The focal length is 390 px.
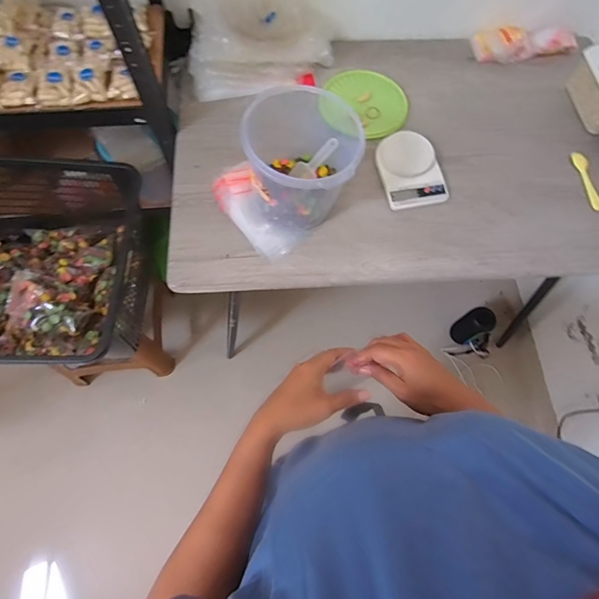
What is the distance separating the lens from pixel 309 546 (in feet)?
0.767

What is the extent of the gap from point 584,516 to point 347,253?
2.029ft

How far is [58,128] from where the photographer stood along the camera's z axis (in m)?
1.025

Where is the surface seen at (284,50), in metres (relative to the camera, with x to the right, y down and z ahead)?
(-0.034, -0.581, 0.909)

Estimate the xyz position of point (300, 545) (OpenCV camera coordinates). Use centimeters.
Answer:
(0.0, 15.0, 23.8)

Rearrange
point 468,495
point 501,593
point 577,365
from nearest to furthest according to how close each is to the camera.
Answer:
point 501,593 → point 468,495 → point 577,365

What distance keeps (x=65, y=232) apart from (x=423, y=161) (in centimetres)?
90.8

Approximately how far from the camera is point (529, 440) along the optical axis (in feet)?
0.933

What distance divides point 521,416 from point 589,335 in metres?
0.416

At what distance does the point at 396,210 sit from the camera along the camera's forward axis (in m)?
0.840

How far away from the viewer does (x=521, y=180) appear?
0.891 metres

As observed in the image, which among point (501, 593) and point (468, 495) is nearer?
point (501, 593)

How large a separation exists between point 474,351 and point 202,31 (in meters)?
1.310

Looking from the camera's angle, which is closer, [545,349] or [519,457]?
[519,457]

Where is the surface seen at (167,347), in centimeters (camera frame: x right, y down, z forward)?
(-49.9, 18.2, 147.0)

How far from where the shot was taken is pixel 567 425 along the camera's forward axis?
4.087 ft

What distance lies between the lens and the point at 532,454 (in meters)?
0.268

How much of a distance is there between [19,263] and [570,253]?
1.270 meters

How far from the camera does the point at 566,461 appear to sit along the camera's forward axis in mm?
270

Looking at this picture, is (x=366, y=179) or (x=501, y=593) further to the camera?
(x=366, y=179)

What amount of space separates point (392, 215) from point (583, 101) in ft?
1.922

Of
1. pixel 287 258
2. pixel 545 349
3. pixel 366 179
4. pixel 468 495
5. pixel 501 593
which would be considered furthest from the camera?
pixel 545 349

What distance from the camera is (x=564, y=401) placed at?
1.270 meters
